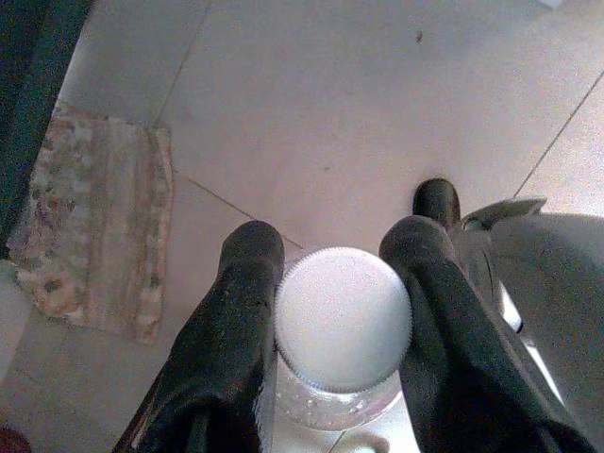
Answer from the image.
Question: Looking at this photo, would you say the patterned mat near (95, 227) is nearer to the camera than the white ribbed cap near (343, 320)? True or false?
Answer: false

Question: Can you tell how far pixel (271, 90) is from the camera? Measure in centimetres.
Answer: Pixel (271, 90) sits about 63.3 centimetres away.

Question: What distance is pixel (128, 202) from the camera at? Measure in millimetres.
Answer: Looks like 709 millimetres.

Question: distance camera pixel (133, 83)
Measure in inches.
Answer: The depth is 27.0 inches.

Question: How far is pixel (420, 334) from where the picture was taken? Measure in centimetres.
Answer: About 7.0 centimetres.

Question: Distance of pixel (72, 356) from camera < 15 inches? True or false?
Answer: false

